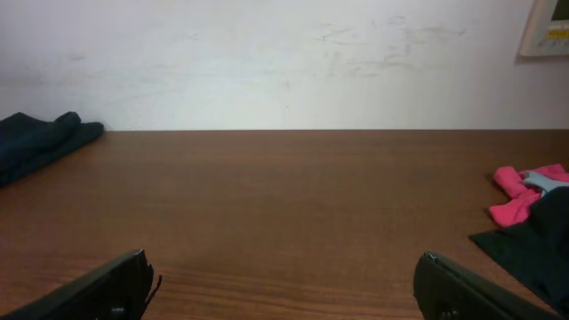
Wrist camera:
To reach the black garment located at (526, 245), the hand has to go right.
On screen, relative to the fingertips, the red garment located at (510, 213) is higher.
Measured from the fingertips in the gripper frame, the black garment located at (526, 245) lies 25.9 centimeters right, 13.9 centimeters down and 16.8 centimeters forward.
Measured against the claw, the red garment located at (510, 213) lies right.
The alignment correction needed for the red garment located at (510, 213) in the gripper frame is 27.0 centimeters right and 12.8 centimeters down.
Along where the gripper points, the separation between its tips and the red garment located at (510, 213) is 21.1 centimeters.
